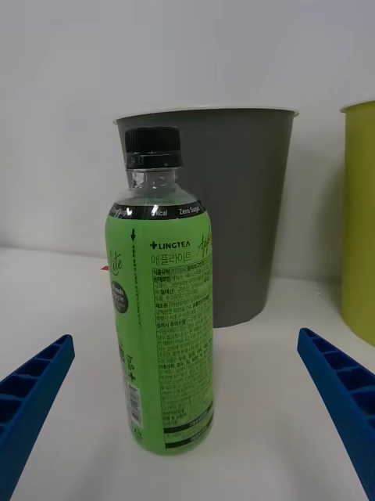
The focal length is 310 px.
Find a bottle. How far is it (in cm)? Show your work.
Position in the image: (160, 313)
Endpoints: (111, 291), (211, 290)
Size in the image = √((211 - 111)² + (291 - 290)²) = 100 px
Physical size ≈ 5.9 cm
Distance from the camera = focal length · physical size / size in the image = 310 · 5.9 / 100 = 18.3 cm
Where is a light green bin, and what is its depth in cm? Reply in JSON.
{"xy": [360, 220], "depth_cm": 29.0}
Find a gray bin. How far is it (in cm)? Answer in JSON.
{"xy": [243, 212], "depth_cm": 30.7}
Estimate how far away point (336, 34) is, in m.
0.36
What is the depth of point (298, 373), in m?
0.28
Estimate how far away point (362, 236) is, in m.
0.29
